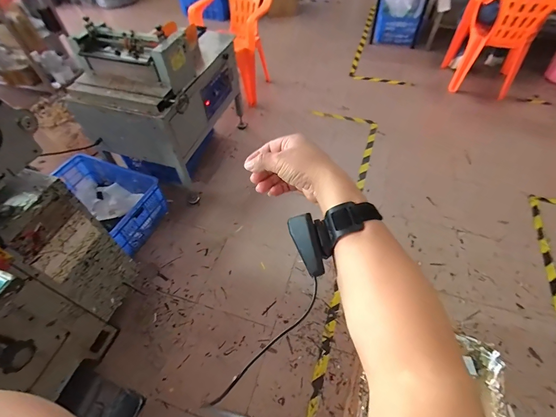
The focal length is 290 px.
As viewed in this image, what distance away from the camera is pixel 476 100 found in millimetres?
2247

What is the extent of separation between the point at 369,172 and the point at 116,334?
62.37 inches

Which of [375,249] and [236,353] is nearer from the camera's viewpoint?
[375,249]

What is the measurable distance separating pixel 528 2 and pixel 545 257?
1525 mm

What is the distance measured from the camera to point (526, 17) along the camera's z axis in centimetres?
181.9

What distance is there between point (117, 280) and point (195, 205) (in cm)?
62.0

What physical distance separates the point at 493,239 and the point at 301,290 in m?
1.041

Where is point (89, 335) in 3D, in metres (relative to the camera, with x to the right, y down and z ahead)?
(-0.756, 0.510, 1.179)

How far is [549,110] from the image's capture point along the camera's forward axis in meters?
2.092

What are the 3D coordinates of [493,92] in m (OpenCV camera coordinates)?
(1.626, -0.873, 2.222)

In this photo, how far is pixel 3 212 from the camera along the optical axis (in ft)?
2.650

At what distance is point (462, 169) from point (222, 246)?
1534mm

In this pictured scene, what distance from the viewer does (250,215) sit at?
5.394 ft

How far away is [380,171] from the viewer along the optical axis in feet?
5.981

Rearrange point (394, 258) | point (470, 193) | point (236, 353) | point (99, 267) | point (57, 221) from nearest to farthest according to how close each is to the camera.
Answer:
1. point (394, 258)
2. point (57, 221)
3. point (99, 267)
4. point (236, 353)
5. point (470, 193)

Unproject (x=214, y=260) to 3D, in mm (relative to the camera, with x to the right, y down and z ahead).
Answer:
(-326, 268, 1513)

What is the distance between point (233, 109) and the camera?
2.108 m

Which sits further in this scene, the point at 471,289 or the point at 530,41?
the point at 530,41

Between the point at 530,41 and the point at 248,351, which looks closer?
the point at 248,351

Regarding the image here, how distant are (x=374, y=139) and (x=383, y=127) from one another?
5.77 inches

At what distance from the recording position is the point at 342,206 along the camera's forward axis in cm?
31.6

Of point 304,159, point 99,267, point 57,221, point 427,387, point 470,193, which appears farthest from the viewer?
point 470,193

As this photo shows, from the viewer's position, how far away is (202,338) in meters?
1.287
